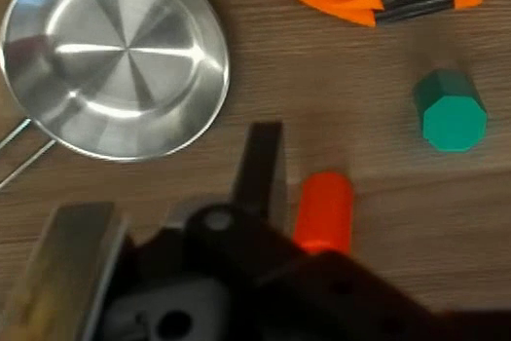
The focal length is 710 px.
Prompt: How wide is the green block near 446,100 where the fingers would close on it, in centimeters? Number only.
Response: 3.8

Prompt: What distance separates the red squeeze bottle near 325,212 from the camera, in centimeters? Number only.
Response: 43.5

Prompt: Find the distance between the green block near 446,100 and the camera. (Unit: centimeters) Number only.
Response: 43.4

